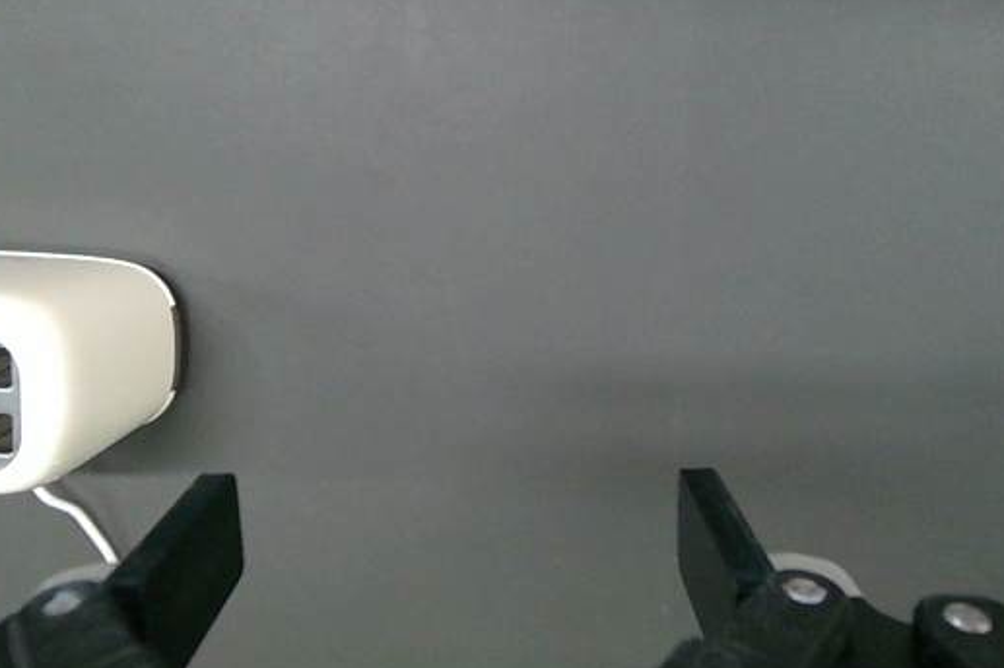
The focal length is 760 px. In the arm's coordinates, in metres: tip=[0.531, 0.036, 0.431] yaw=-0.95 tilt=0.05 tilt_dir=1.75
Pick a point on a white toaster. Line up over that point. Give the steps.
White toaster: at (18, 364)
Where the gripper would land: (521, 276)
Offset right in the picture: about -0.297 m
Offset up in the picture: about -0.029 m
Picture right, in the arm's axes = (cos(yaw), sin(yaw)) = (cos(-0.95), sin(-0.95)) = (0.582, -0.813)
Picture up, in the arm's axes = (-sin(yaw), cos(yaw)) = (0.813, 0.582)
Move = offset right * picture right + offset up * picture up = -0.297 * (0.582, -0.813) + (-0.029) * (0.813, 0.582) = (-0.196, 0.225) m
New position = tip + move = (0.531, 0.036) + (-0.196, 0.225) = (0.335, 0.261) m
Distance to move = sqrt((-0.196)^2 + 0.225^2) = 0.298 m
Lined up already (within 0.02 m)? 0.298 >= 0.02, so no
